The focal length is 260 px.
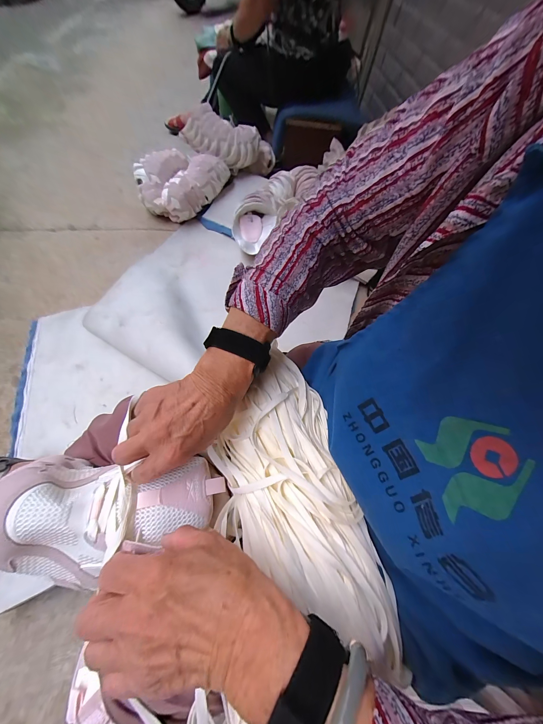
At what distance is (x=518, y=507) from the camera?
5.73 inches

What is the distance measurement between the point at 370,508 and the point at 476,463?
0.101 metres

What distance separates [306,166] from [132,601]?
1.330m

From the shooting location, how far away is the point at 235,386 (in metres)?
0.250

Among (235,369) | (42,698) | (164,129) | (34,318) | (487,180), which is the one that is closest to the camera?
(487,180)

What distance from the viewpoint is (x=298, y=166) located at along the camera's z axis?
1073 millimetres

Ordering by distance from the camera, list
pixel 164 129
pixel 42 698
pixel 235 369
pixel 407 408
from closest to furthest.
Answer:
pixel 407 408
pixel 235 369
pixel 42 698
pixel 164 129

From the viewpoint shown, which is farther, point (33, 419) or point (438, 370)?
point (33, 419)

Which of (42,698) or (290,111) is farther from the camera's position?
(290,111)

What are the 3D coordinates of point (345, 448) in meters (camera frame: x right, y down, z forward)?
(0.072, 0.085, 0.254)

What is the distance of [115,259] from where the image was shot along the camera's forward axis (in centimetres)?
102.8

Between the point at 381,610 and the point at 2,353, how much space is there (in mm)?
1093

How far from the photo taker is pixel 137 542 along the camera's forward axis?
230 millimetres

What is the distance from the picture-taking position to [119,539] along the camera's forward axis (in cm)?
22.4

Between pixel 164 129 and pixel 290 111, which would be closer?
pixel 290 111

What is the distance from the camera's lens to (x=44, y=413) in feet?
2.265

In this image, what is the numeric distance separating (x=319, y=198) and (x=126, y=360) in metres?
0.745

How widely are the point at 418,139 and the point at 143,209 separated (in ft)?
4.253

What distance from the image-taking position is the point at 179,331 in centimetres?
76.5

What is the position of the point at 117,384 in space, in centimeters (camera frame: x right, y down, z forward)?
(-44.4, 6.5, 74.8)

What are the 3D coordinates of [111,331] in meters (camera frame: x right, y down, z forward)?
(-0.478, -0.091, 0.772)

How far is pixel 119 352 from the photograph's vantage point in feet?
2.592

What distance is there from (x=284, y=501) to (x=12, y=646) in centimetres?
67.8
